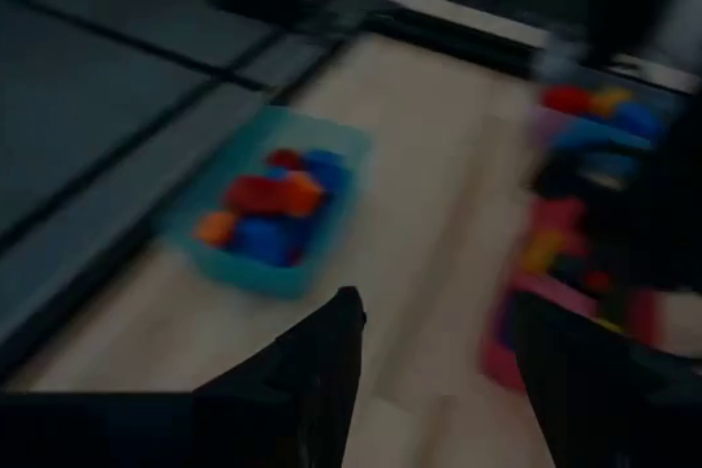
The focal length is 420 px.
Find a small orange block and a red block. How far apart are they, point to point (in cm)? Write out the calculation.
Small orange block: pixel (213, 232), depth ~ 37.7 cm
Red block: pixel (254, 196), depth ~ 39.0 cm
Difference in the image plane ~ 4.6 cm
Depth difference = 39.0 - 37.7 = 1.3 cm
Distance = sqrt(difference in the image plane**2 + depth difference**2) = sqrt(4.6**2 + 1.3**2) = 4.8 cm
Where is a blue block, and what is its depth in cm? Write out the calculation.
Location: (260, 242)
Opposite edges: (232, 238), (289, 244)
Apparent size = sqrt((289 - 232)**2 + (244 - 238)**2) = 57 px
Actual size ~ 5.3 cm
Distance from the camera = focal length * actual size / apparent size = 420 * 5.3 / 57 = 39.1 cm
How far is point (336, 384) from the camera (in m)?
0.076
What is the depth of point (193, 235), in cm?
37.3
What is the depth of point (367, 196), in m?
0.469
